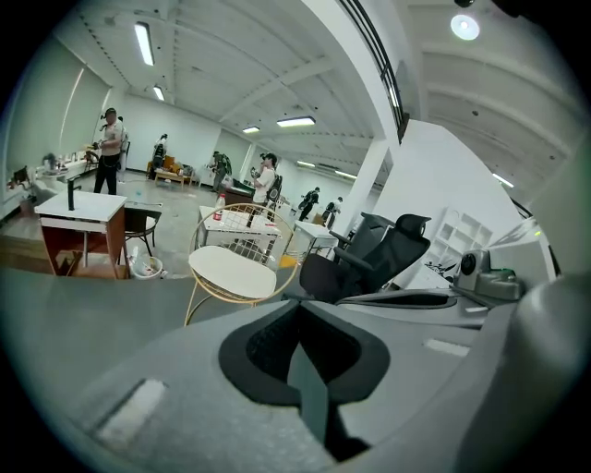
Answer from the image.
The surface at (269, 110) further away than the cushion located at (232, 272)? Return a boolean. True
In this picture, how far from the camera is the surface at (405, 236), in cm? 74.5 centimeters
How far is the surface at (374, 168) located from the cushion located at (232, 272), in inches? 89.3 inches
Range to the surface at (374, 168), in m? 1.837 meters
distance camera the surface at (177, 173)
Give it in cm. 287.0 centimeters
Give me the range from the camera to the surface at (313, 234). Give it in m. 1.804 meters
